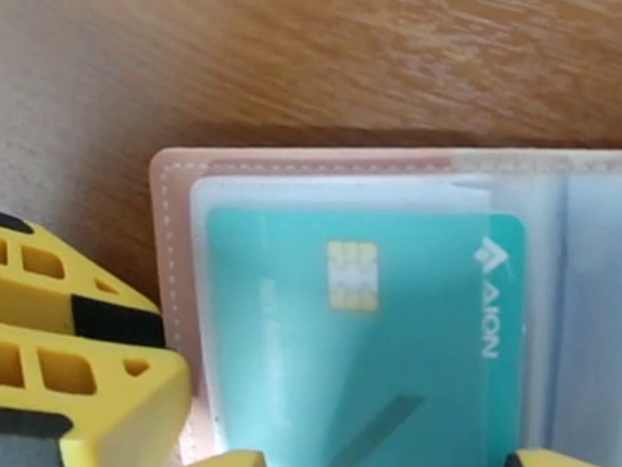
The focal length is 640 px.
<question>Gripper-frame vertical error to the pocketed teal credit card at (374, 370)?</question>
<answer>Up: 7 millimetres.</answer>
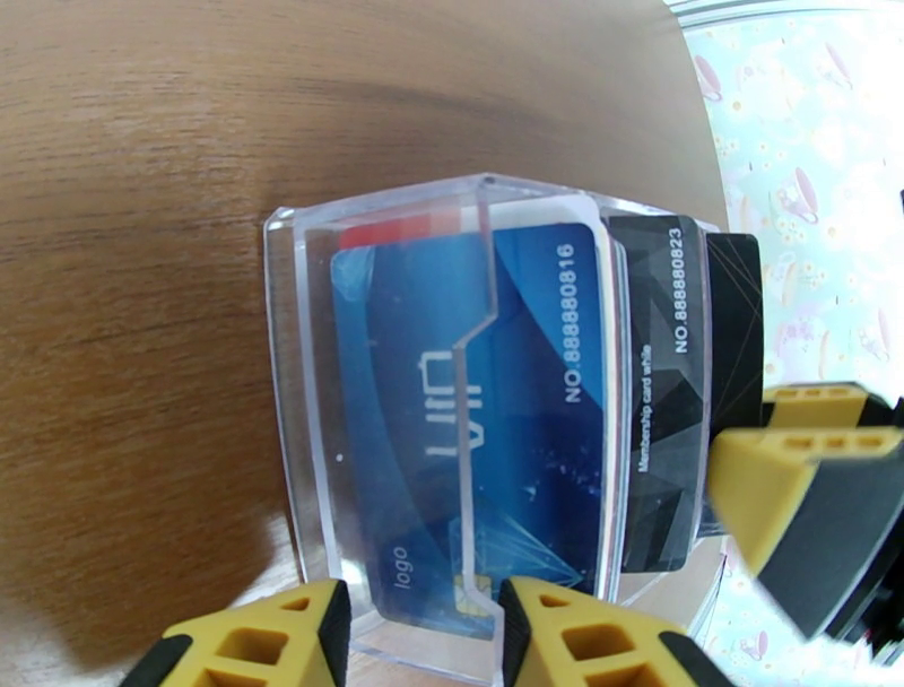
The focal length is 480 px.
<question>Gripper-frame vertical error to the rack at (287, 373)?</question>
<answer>Up: 36 millimetres.</answer>
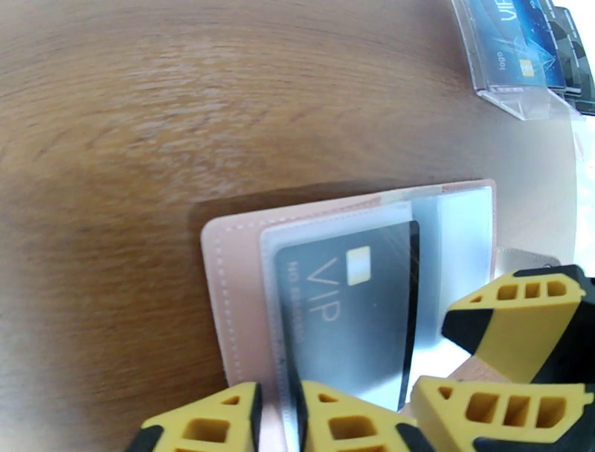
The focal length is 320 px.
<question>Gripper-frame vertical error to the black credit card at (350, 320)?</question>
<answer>Up: 13 millimetres.</answer>
